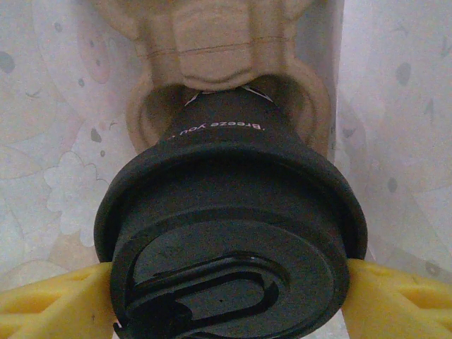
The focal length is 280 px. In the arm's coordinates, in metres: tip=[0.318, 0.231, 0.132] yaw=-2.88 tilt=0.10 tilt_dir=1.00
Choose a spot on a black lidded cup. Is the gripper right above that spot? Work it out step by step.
Black lidded cup: at (233, 205)
Going straight down, the gripper lands at: (230, 274)
Gap right in the image ≈ 0.002 m
Gap up in the image ≈ 0.037 m
Image right, in the arm's axes = (cos(yaw), sin(yaw)) = (cos(-2.88), sin(-2.88)) = (-0.966, -0.259)
Image up, in the arm's axes = (-sin(yaw), cos(yaw)) = (0.259, -0.966)
Move = gap right * image right + gap up * image up = 0.002 * (-0.966, -0.259) + 0.037 * (0.259, -0.966) = (0.008, -0.036) m
Target = tip + move = (0.318, 0.231) + (0.008, -0.036) = (0.326, 0.195) m
Length of the move = sqrt(0.008^2 + (-0.036)^2) = 0.037 m
Lined up (within 0.02 m)? 0.037 >= 0.02, so no
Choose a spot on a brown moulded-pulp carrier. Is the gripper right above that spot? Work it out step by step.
Brown moulded-pulp carrier: at (212, 42)
Going straight down, the gripper lands at: (230, 274)
Gap right in the image ≈ -0.011 m
Gap up in the image ≈ 0.066 m
Image right, in the arm's axes = (cos(yaw), sin(yaw)) = (cos(-2.88), sin(-2.88)) = (-0.966, -0.259)
Image up, in the arm's axes = (-sin(yaw), cos(yaw)) = (0.259, -0.966)
Move = gap right * image right + gap up * image up = -0.011 * (-0.966, -0.259) + 0.066 * (0.259, -0.966) = (0.028, -0.061) m
Target = tip + move = (0.318, 0.231) + (0.028, -0.061) = (0.346, 0.170) m
Length of the move = sqrt(0.028^2 + (-0.061)^2) = 0.067 m
Lined up (within 0.02 m)? 0.067 >= 0.02, so no
